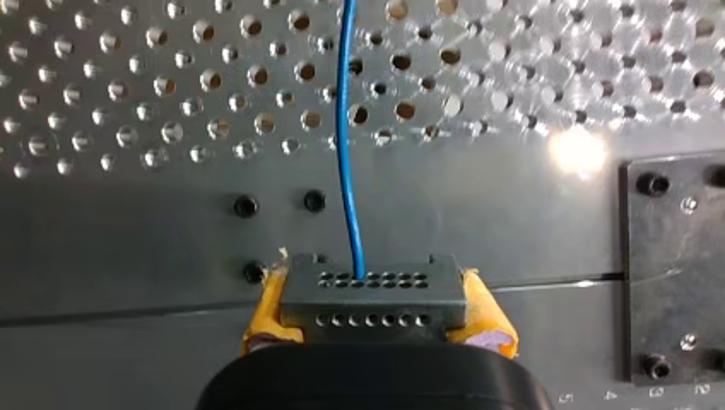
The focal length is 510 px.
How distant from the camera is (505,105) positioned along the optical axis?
21.3 centimetres

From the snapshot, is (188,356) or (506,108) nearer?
(506,108)

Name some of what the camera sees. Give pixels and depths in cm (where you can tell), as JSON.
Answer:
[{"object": "connector", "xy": [373, 296], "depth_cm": 11.2}, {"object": "cable", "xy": [342, 128]}]

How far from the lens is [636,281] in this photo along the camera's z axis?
0.22 metres

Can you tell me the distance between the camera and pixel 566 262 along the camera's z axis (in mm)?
223

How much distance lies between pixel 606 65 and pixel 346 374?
18.6 cm

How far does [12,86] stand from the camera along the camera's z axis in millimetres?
221

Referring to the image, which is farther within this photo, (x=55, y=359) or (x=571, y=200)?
(x=55, y=359)

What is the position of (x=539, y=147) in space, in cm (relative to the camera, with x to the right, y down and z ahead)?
(7.3, -3.0, 21.6)

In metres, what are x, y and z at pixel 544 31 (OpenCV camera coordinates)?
(0.072, -0.076, 0.208)

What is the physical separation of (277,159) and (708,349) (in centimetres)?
20.3

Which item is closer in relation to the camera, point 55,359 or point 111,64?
point 111,64

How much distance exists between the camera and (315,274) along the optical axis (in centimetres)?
12.2

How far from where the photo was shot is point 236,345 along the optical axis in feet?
0.78

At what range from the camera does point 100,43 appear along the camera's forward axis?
21.6 centimetres

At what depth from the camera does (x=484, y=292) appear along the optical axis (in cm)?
12.7

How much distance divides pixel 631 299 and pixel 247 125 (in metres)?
0.18

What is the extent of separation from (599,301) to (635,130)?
7.4 centimetres
